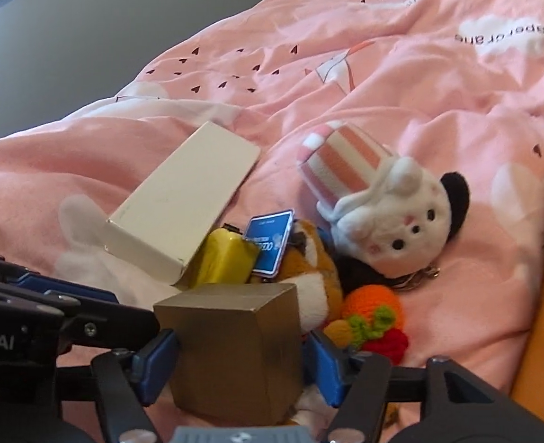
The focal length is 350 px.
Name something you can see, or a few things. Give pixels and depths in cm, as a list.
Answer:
- gold-brown box (235, 350): 12.6 cm
- striped white plush (382, 198): 20.4 cm
- brown plush (316, 274): 18.3 cm
- knitted orange toy (372, 317): 19.6 cm
- grey wall (36, 51): 98.5 cm

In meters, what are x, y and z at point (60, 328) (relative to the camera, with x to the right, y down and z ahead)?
(-0.057, 0.028, 0.080)

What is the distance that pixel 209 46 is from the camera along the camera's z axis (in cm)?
53.7

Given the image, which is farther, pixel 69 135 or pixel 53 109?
pixel 53 109

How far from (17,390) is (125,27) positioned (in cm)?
154.1

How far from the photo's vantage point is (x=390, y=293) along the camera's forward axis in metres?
0.21

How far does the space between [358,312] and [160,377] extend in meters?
0.13

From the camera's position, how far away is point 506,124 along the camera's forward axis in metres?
0.27

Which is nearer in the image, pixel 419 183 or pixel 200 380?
pixel 200 380

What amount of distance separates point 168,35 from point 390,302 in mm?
1581

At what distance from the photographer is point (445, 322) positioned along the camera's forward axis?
0.20m

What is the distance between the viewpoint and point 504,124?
0.868 ft

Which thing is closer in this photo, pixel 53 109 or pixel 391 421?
pixel 391 421

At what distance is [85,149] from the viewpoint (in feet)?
0.77

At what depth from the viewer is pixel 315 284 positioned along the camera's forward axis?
0.18 m

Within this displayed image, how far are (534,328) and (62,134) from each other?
35.7 centimetres

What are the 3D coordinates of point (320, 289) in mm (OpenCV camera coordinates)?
(25, 34, 179)

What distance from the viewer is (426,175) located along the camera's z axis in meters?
0.20
